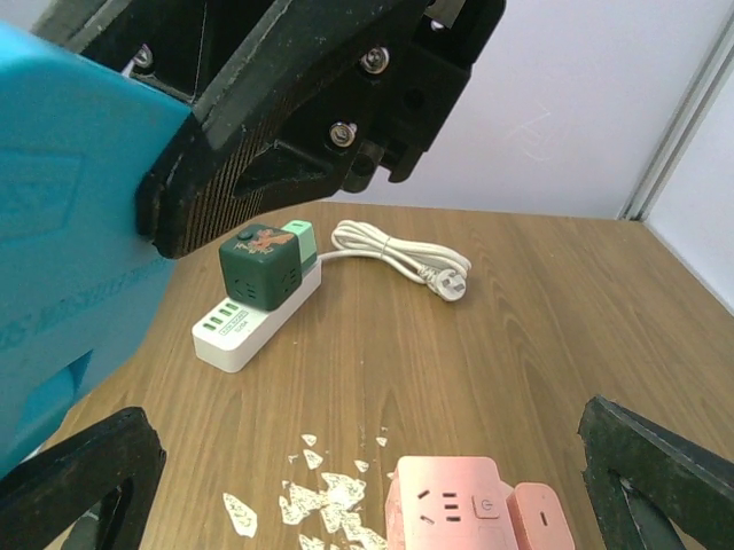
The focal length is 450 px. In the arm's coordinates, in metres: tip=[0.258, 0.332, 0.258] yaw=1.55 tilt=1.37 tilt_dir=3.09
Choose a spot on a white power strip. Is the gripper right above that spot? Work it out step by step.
White power strip: at (233, 331)
Where the gripper would land: below the picture
Gap right in the picture ≈ -0.096 m
Gap up in the picture ≈ 0.230 m
Picture right, in the arm's axes = (cos(yaw), sin(yaw)) = (cos(1.55), sin(1.55)) = (0.021, 1.000)
Picture up, in the arm's axes = (-sin(yaw), cos(yaw)) = (-1.000, 0.021)
Move = gap right * picture right + gap up * picture up = -0.096 * (0.021, 1.000) + 0.230 * (-1.000, 0.021) = (-0.232, -0.091) m
Target = tip + move = (0.258, 0.332) + (-0.232, -0.091) = (0.026, 0.241) m
Distance to move = sqrt((-0.232)^2 + (-0.091)^2) = 0.249 m
Lined up (within 0.02 m)? 0.249 >= 0.02, so no
